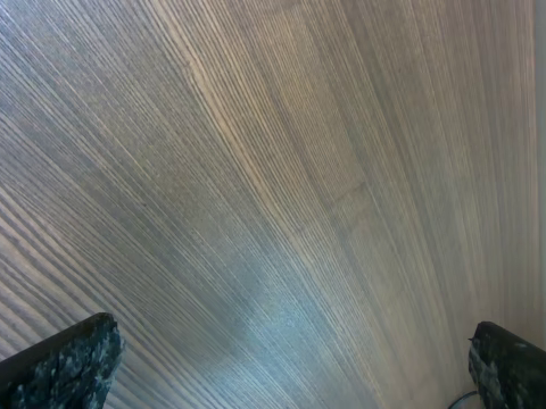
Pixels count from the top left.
[request] Depth to the spot at (336, 31), please. Give it in centimeters. Reply in plain English.
[reply] That's 28.3 centimetres.
[request] Depth to the spot at (96, 231), please. Give it in centimeters. Reply in plain English.
[reply] That's 24.7 centimetres.
[request] Depth to the spot at (234, 218), please. Give it in centimeters. Reply in plain English.
[reply] That's 29.3 centimetres.
[request] Depth to the spot at (414, 177), please. Give it in centimeters. Reply in plain English.
[reply] That's 38.1 centimetres.
